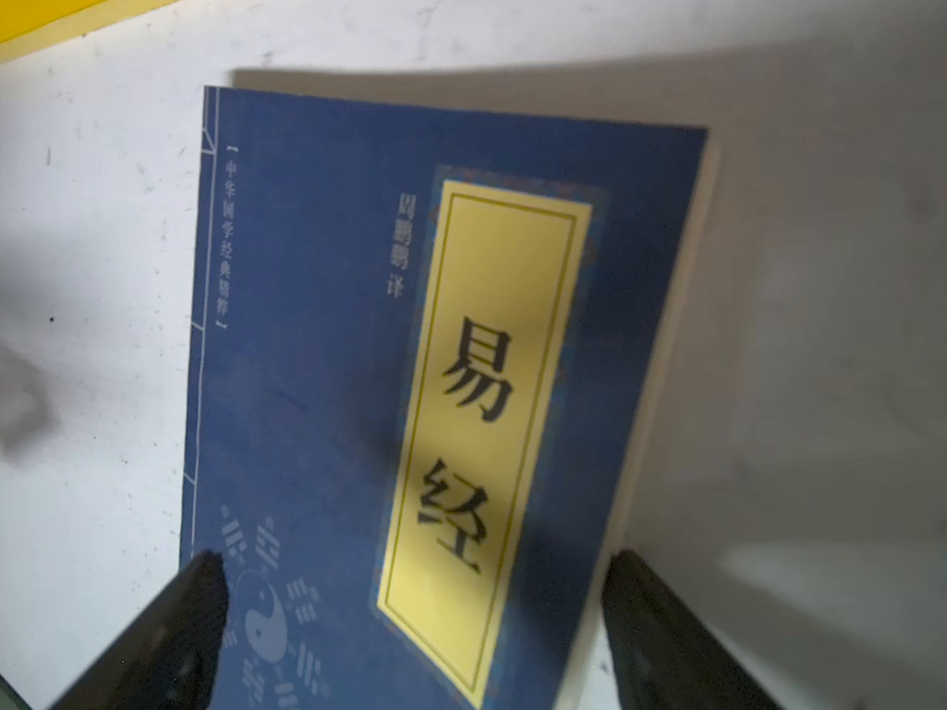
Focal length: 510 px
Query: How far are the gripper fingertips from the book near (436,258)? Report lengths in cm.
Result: 5.6
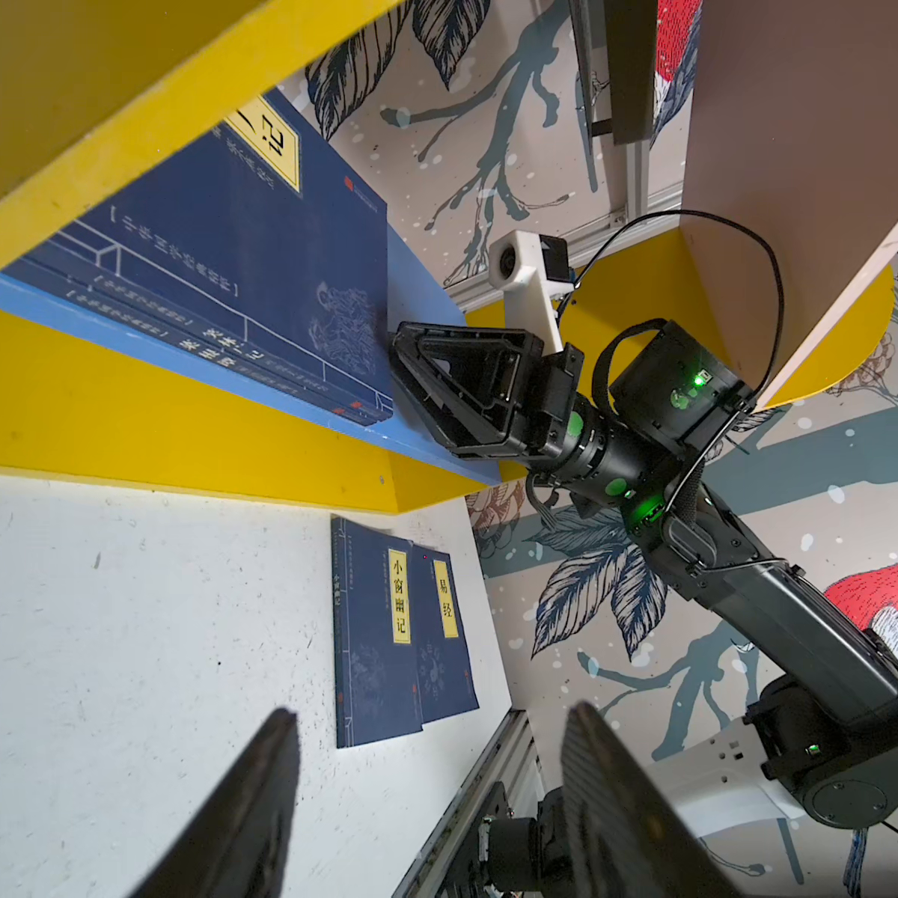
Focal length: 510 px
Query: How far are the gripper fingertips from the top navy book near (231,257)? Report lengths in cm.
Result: 16.3
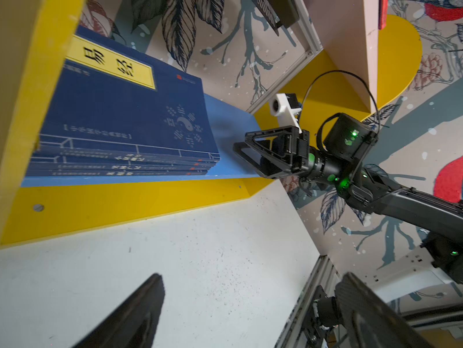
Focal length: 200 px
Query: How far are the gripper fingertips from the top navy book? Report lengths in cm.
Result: 20.1
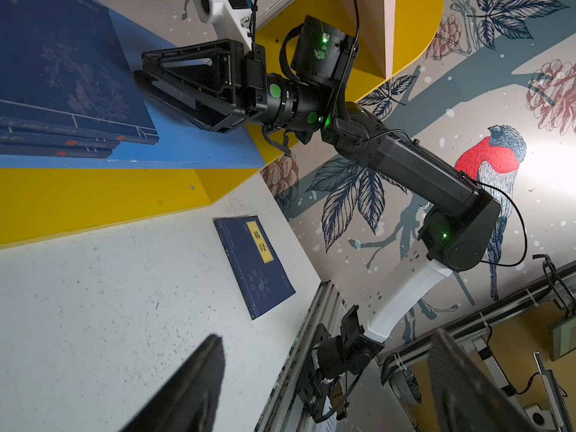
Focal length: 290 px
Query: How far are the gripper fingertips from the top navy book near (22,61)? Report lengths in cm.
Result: 23.1
